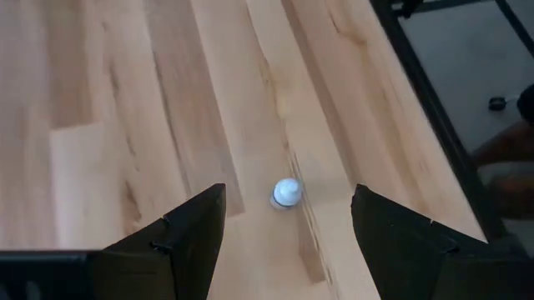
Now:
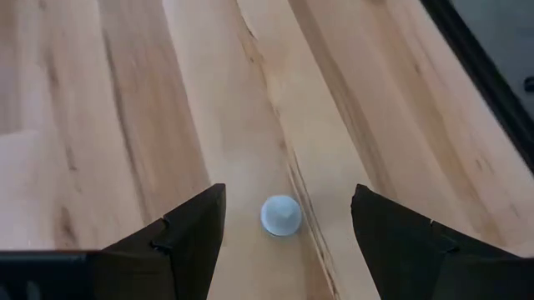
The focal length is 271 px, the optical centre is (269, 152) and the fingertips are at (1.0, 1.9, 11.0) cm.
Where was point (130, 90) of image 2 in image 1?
[174, 97]
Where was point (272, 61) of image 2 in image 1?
[281, 85]
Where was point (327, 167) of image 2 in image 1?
[317, 163]
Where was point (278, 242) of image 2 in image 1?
[280, 215]
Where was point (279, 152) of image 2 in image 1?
[284, 151]
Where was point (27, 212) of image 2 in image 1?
[100, 184]
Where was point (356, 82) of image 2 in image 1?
[341, 104]
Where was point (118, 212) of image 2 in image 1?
[167, 186]
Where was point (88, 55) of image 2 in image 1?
[141, 68]
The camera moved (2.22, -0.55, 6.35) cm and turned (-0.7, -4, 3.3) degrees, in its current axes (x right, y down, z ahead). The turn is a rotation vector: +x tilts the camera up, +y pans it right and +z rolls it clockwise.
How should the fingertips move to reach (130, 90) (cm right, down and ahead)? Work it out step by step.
In image 1: (174, 97)
Lens distortion: small
Corrected for the turn = (174, 97) rotated by (0.7, 4, -3.3) degrees = (192, 100)
Parallax in x = 192 − 130 = 62 px
Pixels from centre = 192 − 269 = -77 px
Depth = (focal length × move right − pixels from centre × move ahead) ÷ parallax = (271 × 2.22 − (-77) × 6.35) ÷ 62 = (601.62 − (-488.95)) ÷ 62 = 1090.57 ÷ 62 = 17.6 cm
Right of the camera = (x − centre x) × depth ÷ focal length = (130 − 269) × 17.6 ÷ 271 = -9.0 cm
Down from the camera = (y − centre y) × depth ÷ focal length = (90 − 152) × 17.6 ÷ 271 = -4.0 cm
Offset = (right, down, depth) − fingertips = (-9.0, -4.0, 17.6) − (1.0, 1.9, 11.0) = (-10.0, -5.9, 6.6) cm
Between the fingers? no
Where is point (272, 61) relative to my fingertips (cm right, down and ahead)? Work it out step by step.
In image 1: (281, 85)
Lens distortion: small
Corrected for the turn = (281, 85) rotated by (0.7, 4, -3.3) degrees = (296, 80)
Parallax in x = 296 − 272 = 24 px
Pixels from centre = 296 − 269 = 27 px
Depth = (focal length × move right − pixels from centre × move ahead) ÷ parallax = (271 × 2.22 − 27 × 6.35) ÷ 24 = (601.62 − 171.45) ÷ 24 = 430.17 ÷ 24 = 17.9 cm
Right of the camera = (x − centre x) × depth ÷ focal length = (272 − 269) × 17.9 ÷ 271 = 0.2 cm
Down from the camera = (y − centre y) × depth ÷ focal length = (61 − 152) × 17.9 ÷ 271 = -6.0 cm
Offset = (right, down, depth) − fingertips = (0.2, -6.0, 17.9) − (1.0, 1.9, 11.0) = (-0.8, -7.9, 6.9) cm
Between the fingers? no
